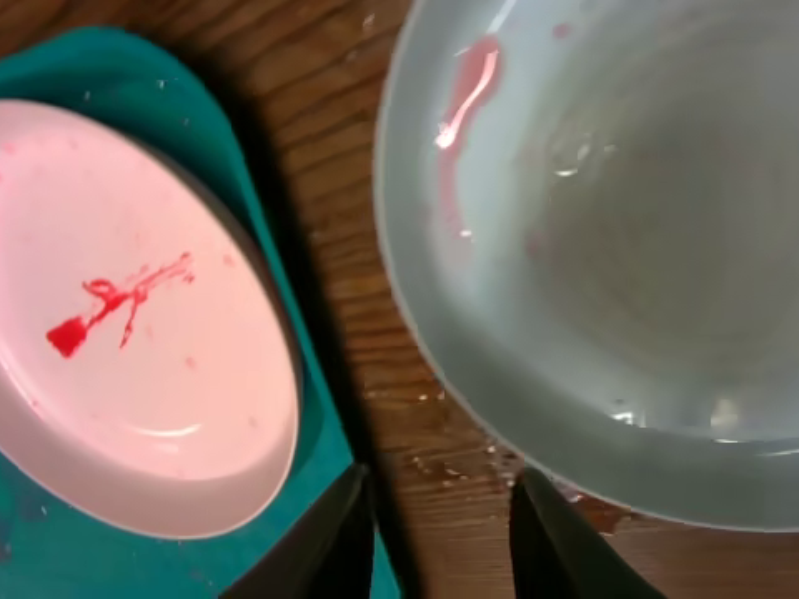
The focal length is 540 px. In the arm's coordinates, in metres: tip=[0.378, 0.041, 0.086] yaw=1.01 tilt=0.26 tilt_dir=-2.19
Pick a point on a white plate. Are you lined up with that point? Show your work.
White plate: at (99, 326)
Going straight down, the gripper lands at: (509, 304)
Gap right in the picture ~ -0.173 m
Gap up in the picture ~ -0.033 m
Picture right, in the arm's axes = (cos(yaw), sin(yaw)) = (cos(1.01), sin(1.01)) = (0.532, 0.847)
Picture up, in the arm's axes = (-sin(yaw), cos(yaw)) = (-0.847, 0.532)
Move = gap right * picture right + gap up * picture up = -0.173 * (0.532, 0.847) + (-0.033) * (-0.847, 0.532) = (-0.064, -0.164) m
New position = tip + move = (0.378, 0.041) + (-0.064, -0.164) = (0.314, -0.123) m
Distance to move = sqrt((-0.064)**2 + (-0.164)**2) = 0.176 m
Lined up (within 0.02 m)? 0.176 >= 0.02, so no
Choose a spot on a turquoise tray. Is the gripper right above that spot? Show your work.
Turquoise tray: at (5, 543)
Going straight down, the gripper lands at: (509, 304)
Gap right in the picture ~ -0.300 m
Gap up in the picture ~ -0.201 m
Picture right, in the arm's axes = (cos(yaw), sin(yaw)) = (cos(1.01), sin(1.01)) = (0.532, 0.847)
Picture up, in the arm's axes = (-sin(yaw), cos(yaw)) = (-0.847, 0.532)
Move = gap right * picture right + gap up * picture up = -0.300 * (0.532, 0.847) + (-0.201) * (-0.847, 0.532) = (0.011, -0.361) m
New position = tip + move = (0.378, 0.041) + (0.011, -0.361) = (0.389, -0.320) m
Distance to move = sqrt(0.011**2 + (-0.361)**2) = 0.361 m
Lined up (within 0.02 m)? 0.361 >= 0.02, so no
